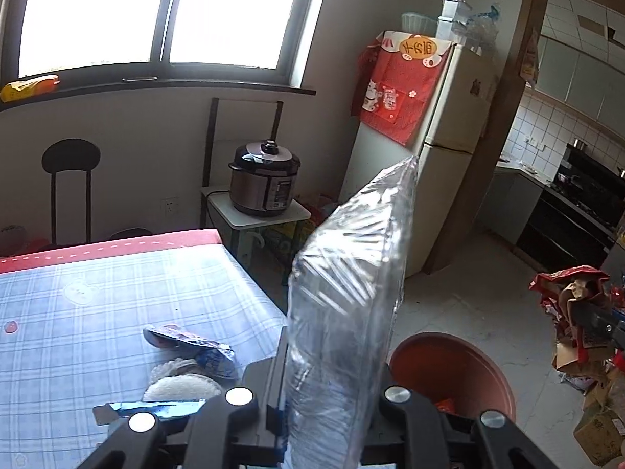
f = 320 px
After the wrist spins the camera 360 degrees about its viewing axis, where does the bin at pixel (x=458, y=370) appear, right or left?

right

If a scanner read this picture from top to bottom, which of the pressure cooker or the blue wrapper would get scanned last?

the blue wrapper

